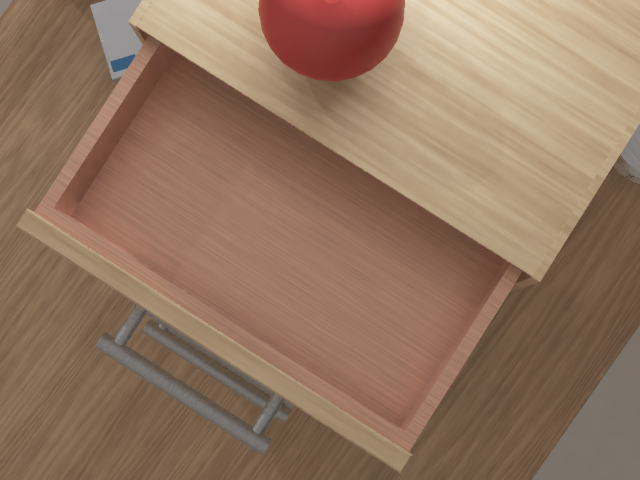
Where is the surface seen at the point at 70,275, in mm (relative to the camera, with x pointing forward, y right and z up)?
(1310, -202, -29)

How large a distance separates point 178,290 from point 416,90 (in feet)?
0.571

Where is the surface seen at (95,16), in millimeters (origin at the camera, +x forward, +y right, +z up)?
(1273, -176, 176)

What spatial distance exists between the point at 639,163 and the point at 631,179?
2.6 cm

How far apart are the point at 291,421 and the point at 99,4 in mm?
364

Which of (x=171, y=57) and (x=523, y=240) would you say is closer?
(x=523, y=240)

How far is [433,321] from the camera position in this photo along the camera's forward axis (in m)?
0.967

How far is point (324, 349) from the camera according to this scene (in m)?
0.967

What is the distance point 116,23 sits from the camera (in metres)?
1.272

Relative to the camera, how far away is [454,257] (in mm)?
970

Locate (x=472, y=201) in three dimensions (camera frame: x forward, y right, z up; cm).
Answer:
(89.3, 8.4, 2.1)

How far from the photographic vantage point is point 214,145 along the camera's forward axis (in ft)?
3.202

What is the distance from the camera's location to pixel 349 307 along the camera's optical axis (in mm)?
969

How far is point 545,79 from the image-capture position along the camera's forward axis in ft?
2.942

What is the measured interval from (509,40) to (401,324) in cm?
18.4

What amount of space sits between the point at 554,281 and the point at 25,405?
43.7 cm

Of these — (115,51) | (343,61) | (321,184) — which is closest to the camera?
(343,61)

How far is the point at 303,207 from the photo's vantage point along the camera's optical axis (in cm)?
97.3

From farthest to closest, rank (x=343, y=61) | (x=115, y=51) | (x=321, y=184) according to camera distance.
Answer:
1. (x=115, y=51)
2. (x=321, y=184)
3. (x=343, y=61)

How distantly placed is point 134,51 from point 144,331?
0.276 meters

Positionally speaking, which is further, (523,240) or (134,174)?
(134,174)

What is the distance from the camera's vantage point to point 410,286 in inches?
38.15

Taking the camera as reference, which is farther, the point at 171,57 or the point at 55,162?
the point at 55,162
